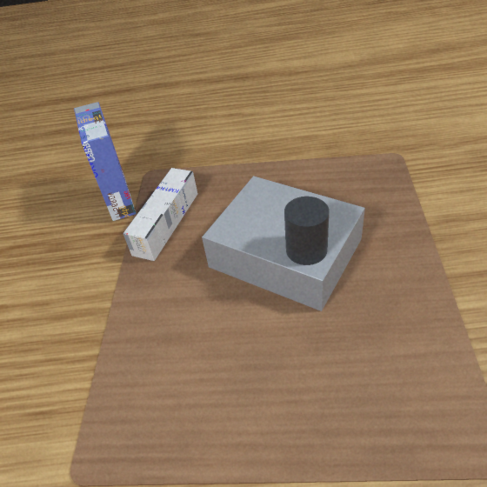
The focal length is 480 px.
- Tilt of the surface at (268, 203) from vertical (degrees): 90
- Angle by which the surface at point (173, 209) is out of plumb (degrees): 1
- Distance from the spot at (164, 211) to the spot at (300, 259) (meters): 0.133
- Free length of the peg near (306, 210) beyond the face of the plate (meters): 0.039
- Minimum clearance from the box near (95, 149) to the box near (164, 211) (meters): 0.023
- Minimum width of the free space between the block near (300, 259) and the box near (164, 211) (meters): 0.047
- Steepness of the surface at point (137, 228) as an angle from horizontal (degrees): 0
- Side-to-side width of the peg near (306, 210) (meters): 0.030
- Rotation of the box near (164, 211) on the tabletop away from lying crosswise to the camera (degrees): 69
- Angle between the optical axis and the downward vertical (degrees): 44
